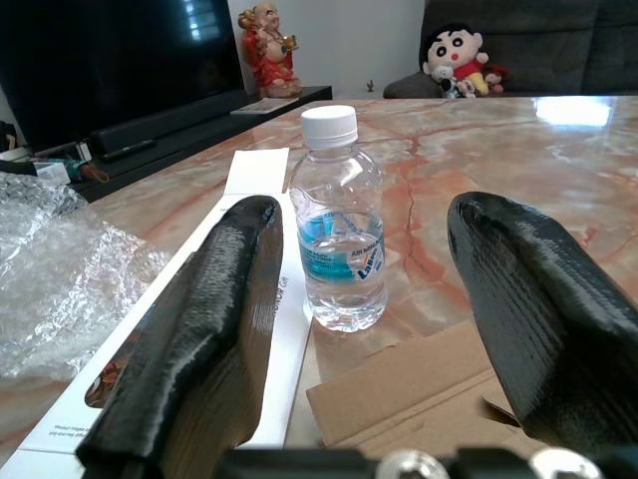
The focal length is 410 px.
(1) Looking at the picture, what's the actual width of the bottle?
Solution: roughly 1.9 in
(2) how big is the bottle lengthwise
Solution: roughly 5.4 in
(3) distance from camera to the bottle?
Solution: roughly 9.0 in
